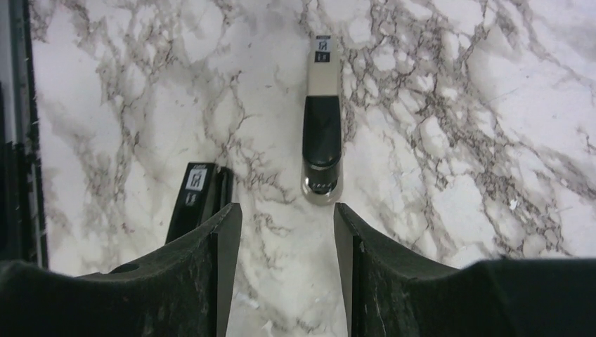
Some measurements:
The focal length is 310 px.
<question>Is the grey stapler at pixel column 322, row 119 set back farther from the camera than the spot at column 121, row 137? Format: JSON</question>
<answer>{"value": false}</answer>
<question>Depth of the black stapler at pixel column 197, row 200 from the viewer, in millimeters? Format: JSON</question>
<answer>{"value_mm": 230}</answer>
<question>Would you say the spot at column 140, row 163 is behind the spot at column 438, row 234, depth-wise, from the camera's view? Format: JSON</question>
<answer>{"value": true}</answer>
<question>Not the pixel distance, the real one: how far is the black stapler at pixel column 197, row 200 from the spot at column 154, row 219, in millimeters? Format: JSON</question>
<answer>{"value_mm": 74}</answer>
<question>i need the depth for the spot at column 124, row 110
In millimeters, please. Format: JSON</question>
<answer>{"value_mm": 313}</answer>
